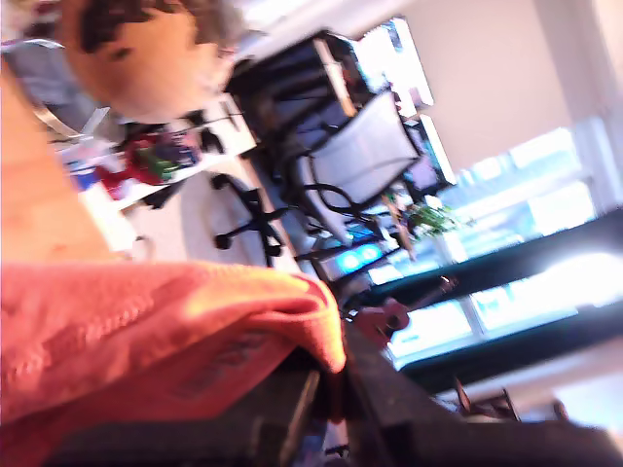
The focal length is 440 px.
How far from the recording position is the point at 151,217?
212.4cm

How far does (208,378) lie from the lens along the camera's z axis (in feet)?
0.359

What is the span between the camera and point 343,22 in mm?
2644

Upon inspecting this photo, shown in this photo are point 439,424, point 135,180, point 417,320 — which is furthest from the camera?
point 417,320

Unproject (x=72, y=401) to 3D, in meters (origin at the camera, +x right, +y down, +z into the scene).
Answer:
(-0.064, 0.041, 0.112)

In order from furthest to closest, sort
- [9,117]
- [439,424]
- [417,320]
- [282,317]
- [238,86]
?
[417,320] → [238,86] → [9,117] → [282,317] → [439,424]

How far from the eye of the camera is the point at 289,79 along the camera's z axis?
3.170m

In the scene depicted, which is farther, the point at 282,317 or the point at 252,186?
the point at 252,186

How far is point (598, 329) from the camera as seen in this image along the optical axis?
11.741 feet

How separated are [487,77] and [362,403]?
3.750m

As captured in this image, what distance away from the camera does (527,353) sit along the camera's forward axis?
3731 millimetres

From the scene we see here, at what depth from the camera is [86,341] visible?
4.44 inches

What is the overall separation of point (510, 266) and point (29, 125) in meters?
3.802

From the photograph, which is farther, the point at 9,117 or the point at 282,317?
the point at 9,117

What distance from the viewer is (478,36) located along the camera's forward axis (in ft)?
10.728

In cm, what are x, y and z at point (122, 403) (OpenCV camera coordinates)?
(-5.1, 4.1, 11.2)

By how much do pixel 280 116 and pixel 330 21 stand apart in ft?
2.925

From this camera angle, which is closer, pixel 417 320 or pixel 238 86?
pixel 238 86

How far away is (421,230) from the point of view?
12.489ft

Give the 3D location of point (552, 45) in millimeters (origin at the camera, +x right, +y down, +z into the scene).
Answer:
(1670, -1438, 3216)

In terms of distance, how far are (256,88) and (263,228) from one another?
3.303ft

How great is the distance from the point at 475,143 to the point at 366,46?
1167mm

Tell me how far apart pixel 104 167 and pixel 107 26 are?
0.588 meters
